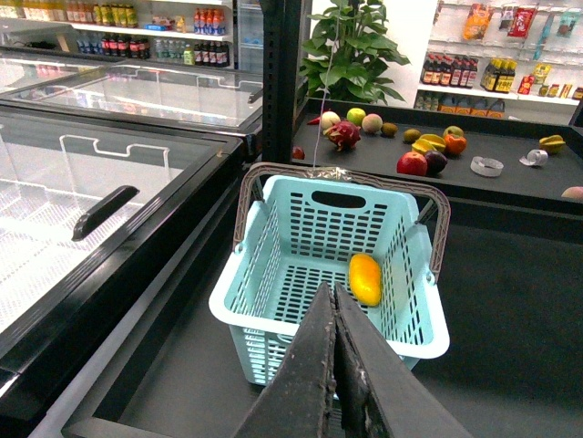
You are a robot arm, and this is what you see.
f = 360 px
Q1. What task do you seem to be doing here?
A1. Probably picking or placing produce at a shop

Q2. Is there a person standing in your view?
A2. No

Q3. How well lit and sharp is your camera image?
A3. The image is brightly lit and mostly clear.

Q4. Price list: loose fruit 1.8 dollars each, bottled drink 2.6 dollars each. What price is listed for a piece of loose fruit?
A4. 1.8 dollars

Q5. Estimate how far from the lens the basket located at (406, 318) is. I need it in metres.
A5. Roughly 0.520 m.

